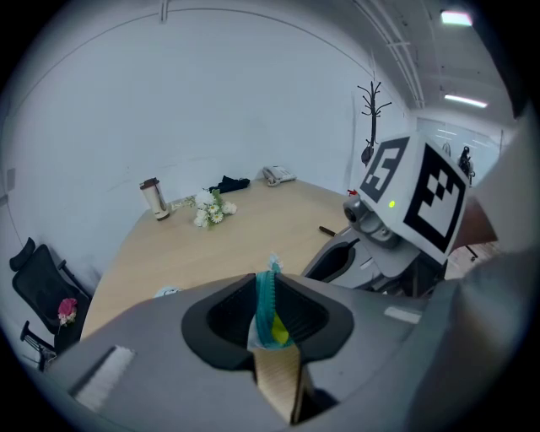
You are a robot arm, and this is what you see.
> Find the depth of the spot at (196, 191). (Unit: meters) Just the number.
0.736
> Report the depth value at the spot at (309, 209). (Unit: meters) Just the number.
0.462
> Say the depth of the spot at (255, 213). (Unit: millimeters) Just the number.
474
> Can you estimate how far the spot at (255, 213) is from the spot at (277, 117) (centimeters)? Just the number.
75.9
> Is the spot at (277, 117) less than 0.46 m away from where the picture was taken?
No
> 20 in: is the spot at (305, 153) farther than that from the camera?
Yes
